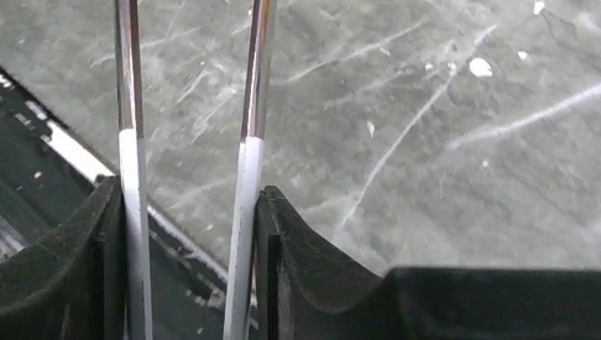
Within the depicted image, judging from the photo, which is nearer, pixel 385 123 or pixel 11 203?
pixel 385 123

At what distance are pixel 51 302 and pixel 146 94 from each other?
170 mm

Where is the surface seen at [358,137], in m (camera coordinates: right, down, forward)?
(0.023, -0.014, 0.226)

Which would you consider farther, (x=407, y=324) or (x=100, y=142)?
(x=100, y=142)

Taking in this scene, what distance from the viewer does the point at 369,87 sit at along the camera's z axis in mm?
220

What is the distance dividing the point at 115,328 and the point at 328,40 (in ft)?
0.475

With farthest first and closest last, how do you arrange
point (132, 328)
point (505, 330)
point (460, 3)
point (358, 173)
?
point (358, 173)
point (460, 3)
point (132, 328)
point (505, 330)

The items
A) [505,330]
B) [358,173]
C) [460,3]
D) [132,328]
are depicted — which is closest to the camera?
[505,330]

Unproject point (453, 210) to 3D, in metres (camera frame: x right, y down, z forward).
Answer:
(0.061, 0.016, 0.230)

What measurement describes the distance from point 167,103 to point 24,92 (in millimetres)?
71

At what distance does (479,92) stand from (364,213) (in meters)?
0.066

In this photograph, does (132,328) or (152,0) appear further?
(152,0)

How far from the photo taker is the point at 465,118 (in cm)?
22.0

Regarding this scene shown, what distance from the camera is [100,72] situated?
22.7 centimetres

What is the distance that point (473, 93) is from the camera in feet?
0.713

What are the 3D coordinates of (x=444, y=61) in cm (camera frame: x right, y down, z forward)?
(5.5, -4.2, 21.5)

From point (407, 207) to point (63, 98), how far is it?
0.158 m

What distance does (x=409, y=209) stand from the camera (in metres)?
0.232

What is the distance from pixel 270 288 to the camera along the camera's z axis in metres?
0.106

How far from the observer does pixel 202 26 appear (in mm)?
218

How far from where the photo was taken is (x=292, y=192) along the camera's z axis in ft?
0.769

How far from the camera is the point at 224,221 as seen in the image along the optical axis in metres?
0.240

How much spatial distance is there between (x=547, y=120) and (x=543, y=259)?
2.21 inches
